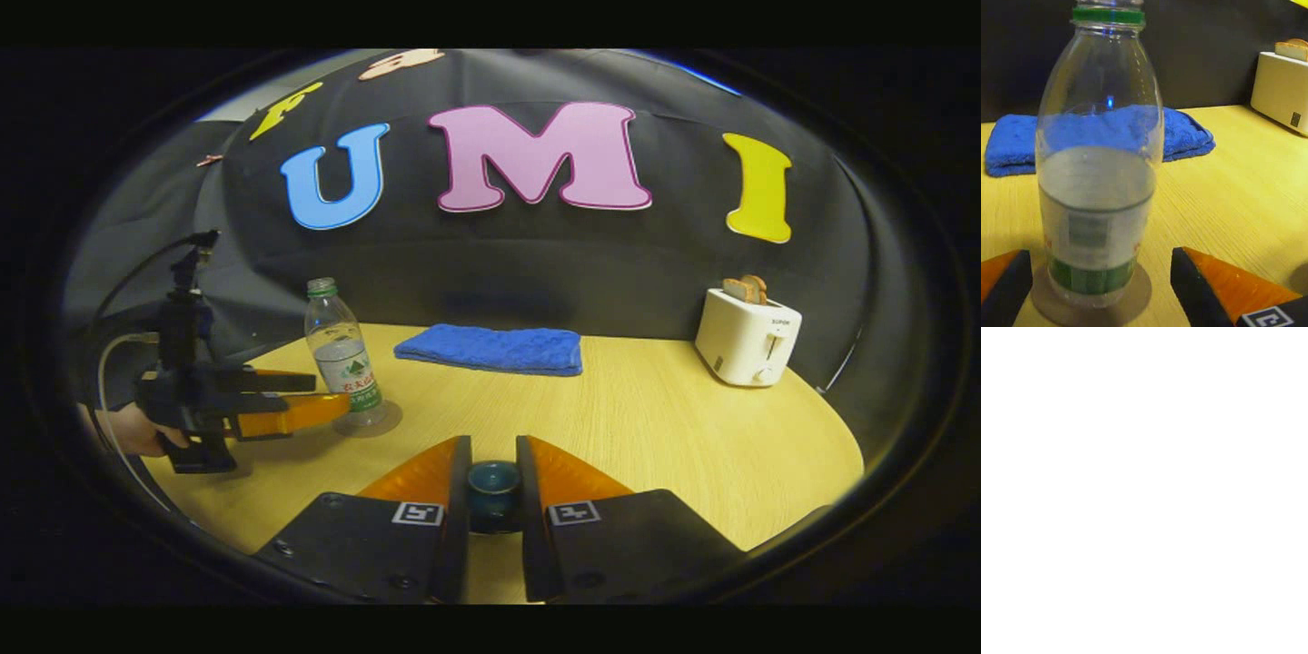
<question>how far is it point (994, 162) to the round brown coaster at (1066, 316)
[millimeters] Tell me briefly.</question>
<answer>Estimated: 219 mm.</answer>
<question>Camera-to-round brown coaster at (1066, 316) range? [millimeters] Tell me briefly.</question>
<answer>Around 179 mm.</answer>
<question>Find out if point (1125, 66) is farther than 40 mm from the camera</question>
<answer>Yep.</answer>
<question>I'd like the distance from the camera to point (994, 162). [millimeters] Answer in a sentence.</question>
<answer>It's roughly 307 mm from the lens.</answer>
<question>Length of the straight line joining point (1002, 210) and point (1125, 66)? [millimeters] Tell me briefly.</question>
<answer>About 238 mm.</answer>
<question>How far does point (1002, 210) lie from the point of view of this shot? [millimeters] Tell me briefly.</question>
<answer>268 mm or so.</answer>
